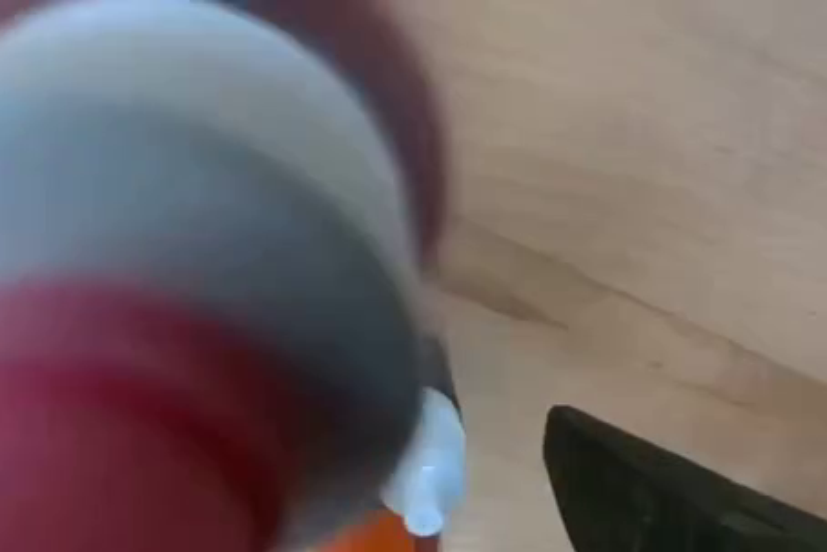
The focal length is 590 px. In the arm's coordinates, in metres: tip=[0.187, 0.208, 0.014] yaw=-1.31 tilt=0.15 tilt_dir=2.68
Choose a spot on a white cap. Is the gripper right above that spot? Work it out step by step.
White cap: pixel (421, 494)
Where the gripper would land: (389, 426)
Offset right in the image ≈ 0.006 m
Offset up in the image ≈ 0.002 m
Image right, in the arm's axes = (cos(yaw), sin(yaw)) = (cos(-1.31), sin(-1.31)) = (0.258, -0.966)
Image up, in the arm's axes = (-sin(yaw), cos(yaw)) = (0.966, 0.258)
Move = offset right × image right + offset up × image up = 0.006 × (0.258, -0.966) + 0.002 × (0.966, 0.258) = (0.003, -0.005) m
New position = tip + move = (0.187, 0.208) + (0.003, -0.005) = (0.190, 0.203) m
Length of the move = √(0.003² + (-0.005)²) = 0.006 m
Lined up (within 0.02 m)? 0.006 < 0.02, so yes
